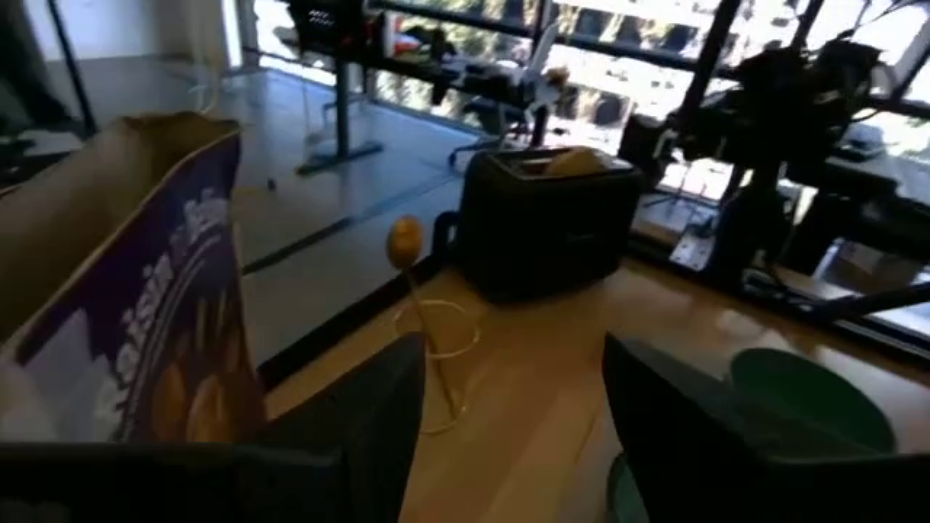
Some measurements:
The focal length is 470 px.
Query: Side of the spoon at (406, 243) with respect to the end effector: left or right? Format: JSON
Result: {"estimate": "left"}
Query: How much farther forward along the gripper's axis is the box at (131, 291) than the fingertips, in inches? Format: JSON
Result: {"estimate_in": 1.7}
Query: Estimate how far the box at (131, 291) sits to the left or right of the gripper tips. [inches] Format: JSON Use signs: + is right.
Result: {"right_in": -4.7}
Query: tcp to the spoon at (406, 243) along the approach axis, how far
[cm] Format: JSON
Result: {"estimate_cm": 33.1}
